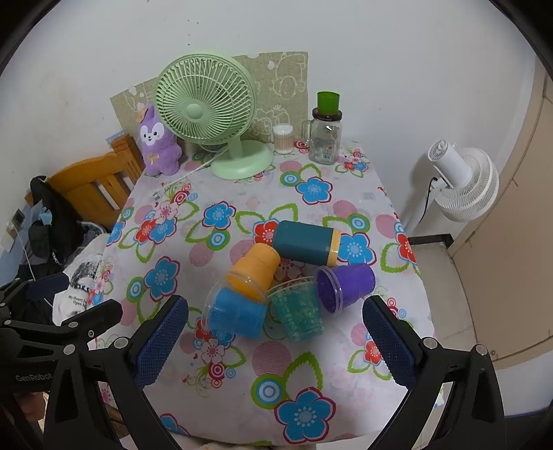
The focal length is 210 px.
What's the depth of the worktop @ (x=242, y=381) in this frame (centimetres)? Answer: Estimated at 26.0 centimetres.
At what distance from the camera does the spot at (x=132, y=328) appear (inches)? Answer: The spot at (x=132, y=328) sits about 12.1 inches away.
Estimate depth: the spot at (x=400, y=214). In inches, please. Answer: About 35.8 inches.
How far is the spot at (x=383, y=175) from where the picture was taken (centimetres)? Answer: Roughly 72.8 centimetres.
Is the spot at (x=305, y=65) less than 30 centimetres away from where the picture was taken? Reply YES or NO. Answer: NO
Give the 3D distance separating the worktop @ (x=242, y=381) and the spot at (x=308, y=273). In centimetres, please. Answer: Around 20.7 centimetres, point to point.
